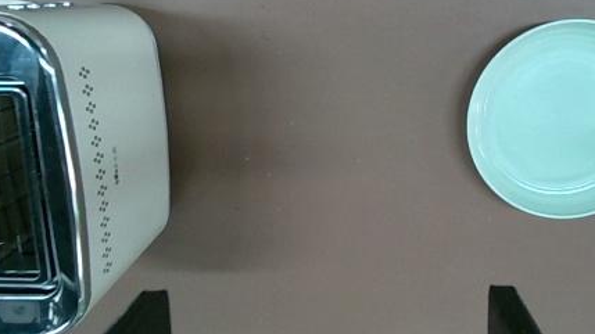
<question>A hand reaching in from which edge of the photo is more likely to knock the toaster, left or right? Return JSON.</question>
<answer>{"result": "left"}</answer>
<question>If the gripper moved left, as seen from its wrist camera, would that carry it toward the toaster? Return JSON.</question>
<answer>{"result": "yes"}</answer>
